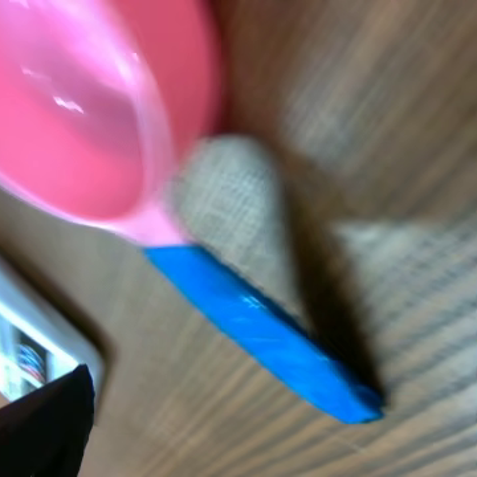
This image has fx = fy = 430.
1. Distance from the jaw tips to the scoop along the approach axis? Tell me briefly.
About 1.7 inches along the axis.
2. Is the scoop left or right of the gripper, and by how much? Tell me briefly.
Roughly 2.4 inches to the left for the scoop.
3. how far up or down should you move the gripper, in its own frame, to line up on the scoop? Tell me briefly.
Just 2.4 inches up.
